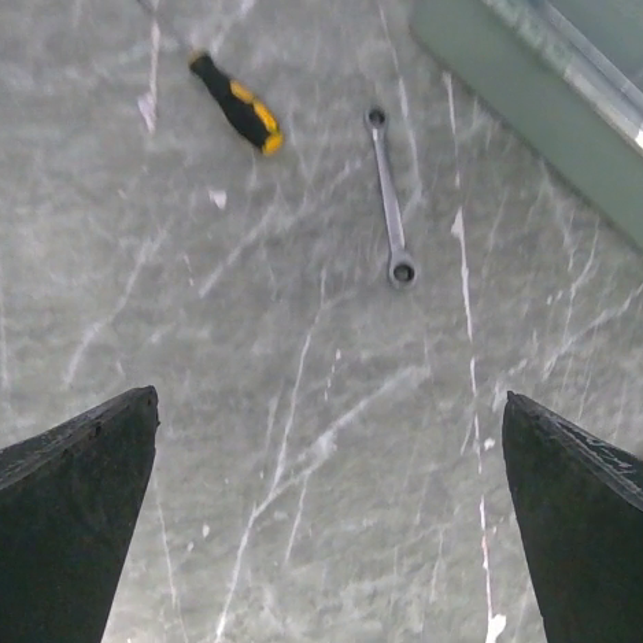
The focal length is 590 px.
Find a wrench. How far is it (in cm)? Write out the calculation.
Position in the image: (399, 268)
Opposite edges: (378, 108), (403, 287)
Size in the image = sqrt((403 - 378)^2 + (287 - 108)^2) = 181 px
Actual size: about 13.8 cm
Depth = focal length * actual size / size in the image = 590 * 13.8 / 181 = 45.0 cm
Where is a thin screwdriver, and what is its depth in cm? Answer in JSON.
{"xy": [250, 117], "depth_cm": 40.0}
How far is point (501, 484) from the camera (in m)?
0.428
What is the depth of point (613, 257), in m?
0.479
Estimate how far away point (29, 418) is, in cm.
36.3
